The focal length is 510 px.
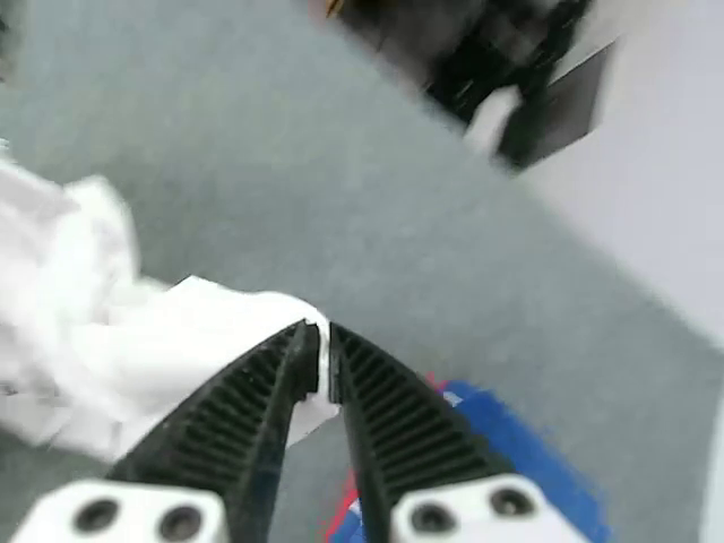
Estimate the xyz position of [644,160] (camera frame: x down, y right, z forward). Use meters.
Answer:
(-0.200, 0.555, 0.992)

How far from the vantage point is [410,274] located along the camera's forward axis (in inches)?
17.15

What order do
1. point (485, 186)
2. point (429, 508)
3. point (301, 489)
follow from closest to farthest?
point (429, 508)
point (301, 489)
point (485, 186)

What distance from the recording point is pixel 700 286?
2.390ft

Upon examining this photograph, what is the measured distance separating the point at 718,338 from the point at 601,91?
2.893ft

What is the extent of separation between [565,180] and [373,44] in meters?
0.63

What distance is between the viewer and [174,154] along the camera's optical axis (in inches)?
14.74

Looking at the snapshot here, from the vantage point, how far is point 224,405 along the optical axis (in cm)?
9.9

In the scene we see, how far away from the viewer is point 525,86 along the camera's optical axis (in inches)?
61.86

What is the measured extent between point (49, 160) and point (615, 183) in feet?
3.30

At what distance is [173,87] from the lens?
1.270 feet

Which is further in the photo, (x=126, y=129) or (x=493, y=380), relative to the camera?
(x=493, y=380)

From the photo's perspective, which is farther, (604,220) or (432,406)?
(604,220)

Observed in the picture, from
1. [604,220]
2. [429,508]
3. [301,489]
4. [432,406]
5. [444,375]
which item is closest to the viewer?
[429,508]

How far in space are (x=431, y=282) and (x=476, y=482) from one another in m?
0.37

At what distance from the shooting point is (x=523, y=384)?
0.46m

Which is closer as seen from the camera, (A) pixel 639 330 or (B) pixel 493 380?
(B) pixel 493 380

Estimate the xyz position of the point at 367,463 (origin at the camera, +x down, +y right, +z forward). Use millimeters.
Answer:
(35, 2, 90)

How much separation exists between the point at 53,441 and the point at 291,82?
312 millimetres

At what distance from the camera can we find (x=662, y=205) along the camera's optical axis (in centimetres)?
88.7

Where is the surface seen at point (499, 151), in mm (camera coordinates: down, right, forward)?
(-313, 398, 1422)

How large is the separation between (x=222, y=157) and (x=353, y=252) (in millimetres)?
125

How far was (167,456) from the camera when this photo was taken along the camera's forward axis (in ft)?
0.28
